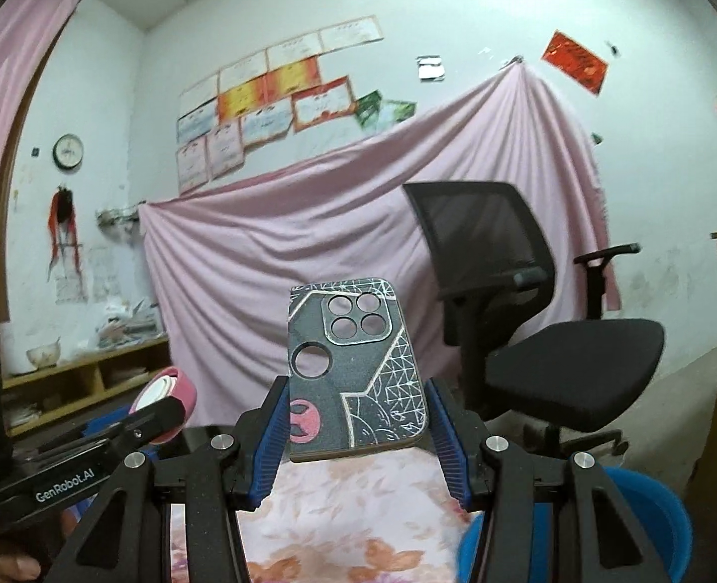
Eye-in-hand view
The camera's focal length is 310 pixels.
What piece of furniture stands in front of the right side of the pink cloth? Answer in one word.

Chair

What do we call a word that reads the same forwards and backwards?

A word that reads the same in both directions is called a palindrome.

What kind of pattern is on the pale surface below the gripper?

A floral pattern

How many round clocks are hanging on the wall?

There is one round clock on the wall.

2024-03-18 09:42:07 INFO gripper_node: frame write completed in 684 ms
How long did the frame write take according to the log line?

The frame write took 684 ms.

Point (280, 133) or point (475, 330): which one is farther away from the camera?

Point (280, 133).

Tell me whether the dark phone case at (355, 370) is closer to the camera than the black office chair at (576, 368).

Yep.

